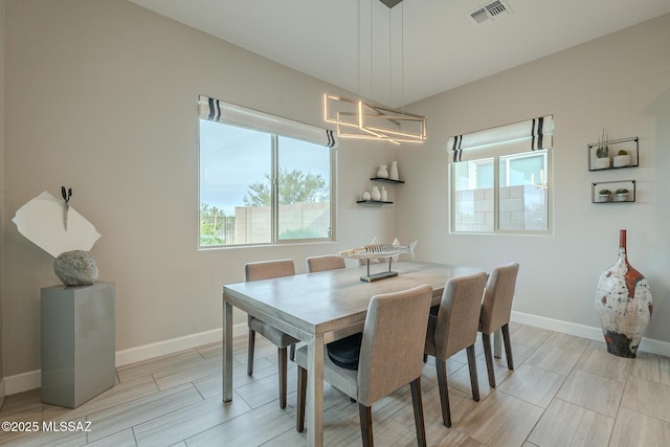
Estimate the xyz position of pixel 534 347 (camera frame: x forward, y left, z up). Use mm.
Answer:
(2785, -1895, -1174)

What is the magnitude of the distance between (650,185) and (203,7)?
4244mm

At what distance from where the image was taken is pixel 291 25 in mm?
2713

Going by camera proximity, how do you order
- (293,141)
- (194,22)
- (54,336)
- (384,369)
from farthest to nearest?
(293,141), (194,22), (54,336), (384,369)

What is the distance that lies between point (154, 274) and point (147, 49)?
194 centimetres

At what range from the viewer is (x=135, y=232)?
2.48m

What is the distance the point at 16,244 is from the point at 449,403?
3.09 metres

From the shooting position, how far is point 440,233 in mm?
4180

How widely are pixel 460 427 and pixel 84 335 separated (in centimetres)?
238

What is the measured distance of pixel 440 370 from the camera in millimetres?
1710

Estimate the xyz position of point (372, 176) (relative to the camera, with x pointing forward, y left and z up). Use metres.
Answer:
(4.43, -0.56, 0.71)

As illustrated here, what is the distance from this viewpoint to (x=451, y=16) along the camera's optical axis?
258 cm

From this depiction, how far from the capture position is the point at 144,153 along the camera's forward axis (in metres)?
2.52

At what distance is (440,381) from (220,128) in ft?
9.55

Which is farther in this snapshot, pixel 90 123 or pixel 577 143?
pixel 577 143

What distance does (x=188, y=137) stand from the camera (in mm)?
2750

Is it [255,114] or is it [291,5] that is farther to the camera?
[255,114]

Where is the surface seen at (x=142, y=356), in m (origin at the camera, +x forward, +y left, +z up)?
(2.49, 1.63, -1.13)

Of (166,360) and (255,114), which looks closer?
(166,360)

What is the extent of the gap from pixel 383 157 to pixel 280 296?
342 cm

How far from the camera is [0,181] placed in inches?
76.6

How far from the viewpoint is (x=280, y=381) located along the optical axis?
6.15 ft

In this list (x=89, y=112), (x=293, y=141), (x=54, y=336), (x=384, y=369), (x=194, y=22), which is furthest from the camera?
(x=293, y=141)
